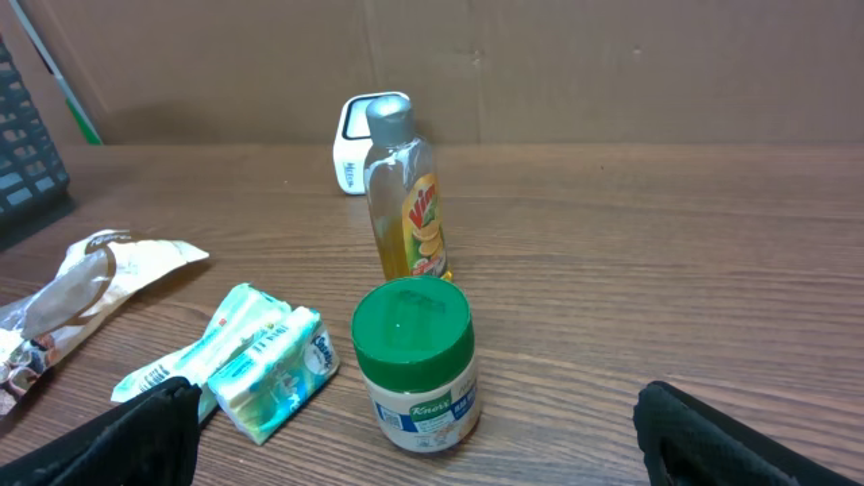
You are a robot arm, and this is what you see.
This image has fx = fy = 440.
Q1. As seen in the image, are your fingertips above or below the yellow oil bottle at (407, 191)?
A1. Below

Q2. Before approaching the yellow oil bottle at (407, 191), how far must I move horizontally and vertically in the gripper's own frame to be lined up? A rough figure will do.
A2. Left by 16 millimetres, then down by 23 millimetres

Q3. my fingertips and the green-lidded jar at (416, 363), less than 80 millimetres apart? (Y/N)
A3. N

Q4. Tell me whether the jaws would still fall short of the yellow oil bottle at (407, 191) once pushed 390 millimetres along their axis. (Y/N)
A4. N

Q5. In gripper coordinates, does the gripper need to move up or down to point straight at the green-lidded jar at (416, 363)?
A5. Down

